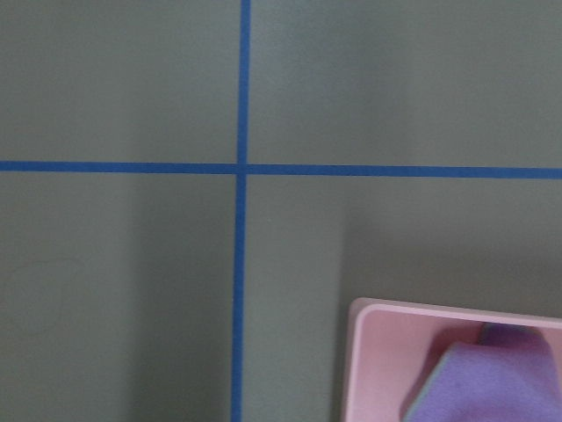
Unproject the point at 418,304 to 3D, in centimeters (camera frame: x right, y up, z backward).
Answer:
(12.5, -8.7, -37.3)

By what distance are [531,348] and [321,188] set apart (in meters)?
0.226

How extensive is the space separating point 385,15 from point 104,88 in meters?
0.287

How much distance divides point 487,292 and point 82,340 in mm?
384

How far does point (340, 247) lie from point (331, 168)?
76 mm

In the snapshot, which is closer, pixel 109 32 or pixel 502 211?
pixel 502 211

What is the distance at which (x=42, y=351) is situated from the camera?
0.386 meters

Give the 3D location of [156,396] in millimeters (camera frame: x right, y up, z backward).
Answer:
(-117, -174, -379)

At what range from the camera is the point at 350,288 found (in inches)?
14.97

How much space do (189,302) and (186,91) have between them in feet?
0.672

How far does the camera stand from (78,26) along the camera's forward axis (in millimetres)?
409

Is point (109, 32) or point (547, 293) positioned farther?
point (109, 32)

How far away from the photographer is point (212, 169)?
0.394 metres

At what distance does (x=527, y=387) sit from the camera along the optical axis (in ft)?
1.054

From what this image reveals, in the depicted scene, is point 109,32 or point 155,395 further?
point 109,32

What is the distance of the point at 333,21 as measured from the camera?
400 millimetres

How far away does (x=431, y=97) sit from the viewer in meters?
0.392

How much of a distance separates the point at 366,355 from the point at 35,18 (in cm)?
46.6

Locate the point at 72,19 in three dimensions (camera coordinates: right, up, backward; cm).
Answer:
(-21.2, 19.2, -41.0)

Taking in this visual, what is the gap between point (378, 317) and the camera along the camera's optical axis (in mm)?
372

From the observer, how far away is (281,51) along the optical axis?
400 mm
